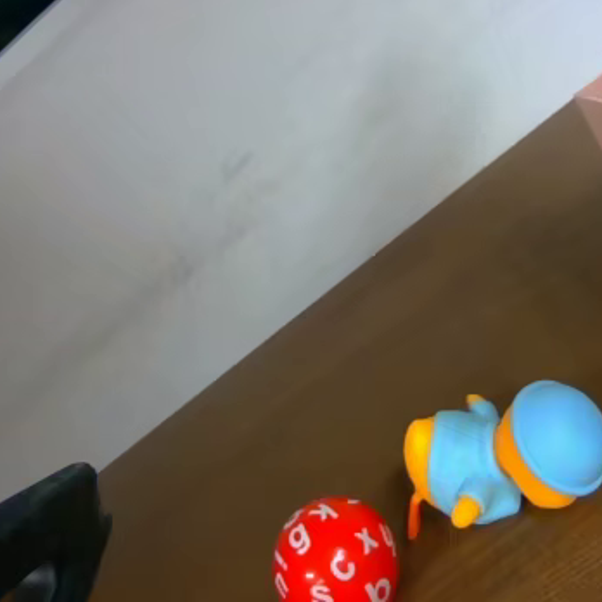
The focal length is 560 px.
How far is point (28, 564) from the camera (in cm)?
7.5
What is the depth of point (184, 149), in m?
0.562
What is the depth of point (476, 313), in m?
0.432
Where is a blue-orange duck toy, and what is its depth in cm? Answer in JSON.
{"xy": [485, 461], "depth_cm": 27.5}
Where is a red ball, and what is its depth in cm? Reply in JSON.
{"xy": [334, 566], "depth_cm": 26.0}
